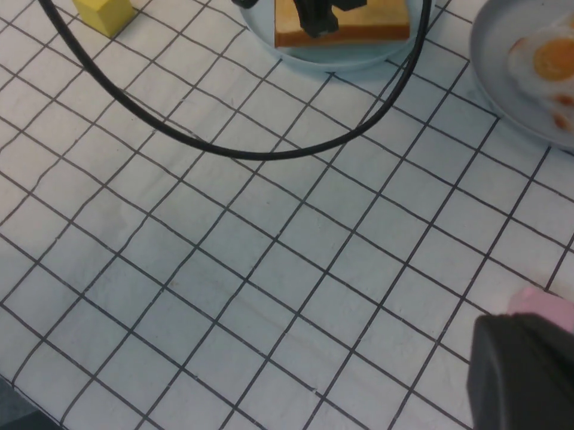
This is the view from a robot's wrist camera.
1. Does the point at (403, 407) or the point at (552, 22) sit farther from the camera?
the point at (552, 22)
2. Does the point at (274, 341) or the point at (3, 396) sit farther from the camera?
the point at (3, 396)
3. From the camera, how far is the point at (375, 172)?
The camera is 45.3 centimetres from the point at (375, 172).
